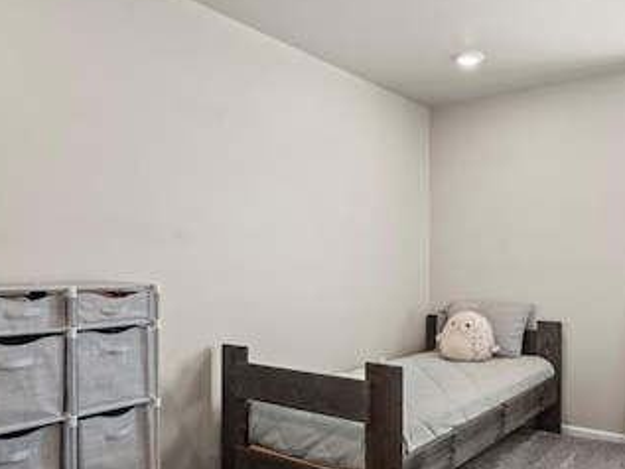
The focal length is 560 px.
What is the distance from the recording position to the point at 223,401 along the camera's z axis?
2.74 meters

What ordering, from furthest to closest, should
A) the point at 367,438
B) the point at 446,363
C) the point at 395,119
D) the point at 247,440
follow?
1. the point at 395,119
2. the point at 446,363
3. the point at 247,440
4. the point at 367,438

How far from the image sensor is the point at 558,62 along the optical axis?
3216 millimetres

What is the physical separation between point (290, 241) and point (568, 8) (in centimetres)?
186

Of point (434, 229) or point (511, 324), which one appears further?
point (434, 229)

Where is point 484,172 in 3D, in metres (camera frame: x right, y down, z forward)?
(1.26, -0.45, 3.96)

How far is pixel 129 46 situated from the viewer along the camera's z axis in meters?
2.62

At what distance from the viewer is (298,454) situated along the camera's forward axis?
2.46m

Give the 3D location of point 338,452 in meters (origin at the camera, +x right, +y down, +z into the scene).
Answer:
(0.12, 0.90, 2.30)

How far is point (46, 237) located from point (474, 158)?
110 inches

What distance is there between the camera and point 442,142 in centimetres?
423

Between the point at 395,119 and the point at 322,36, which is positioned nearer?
the point at 322,36

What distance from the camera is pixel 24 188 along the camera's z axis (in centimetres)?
231

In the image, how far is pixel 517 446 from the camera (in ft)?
10.7

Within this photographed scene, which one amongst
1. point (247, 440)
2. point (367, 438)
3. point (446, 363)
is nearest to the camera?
point (367, 438)

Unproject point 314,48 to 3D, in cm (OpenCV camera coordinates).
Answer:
(4, -104, 328)

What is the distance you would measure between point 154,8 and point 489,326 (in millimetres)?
2575

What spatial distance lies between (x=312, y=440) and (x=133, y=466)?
686mm

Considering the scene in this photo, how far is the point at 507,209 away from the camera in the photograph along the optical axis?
3.81 meters

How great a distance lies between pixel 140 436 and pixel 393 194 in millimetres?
2339

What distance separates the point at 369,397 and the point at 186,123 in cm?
153

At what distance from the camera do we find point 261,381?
8.43 feet
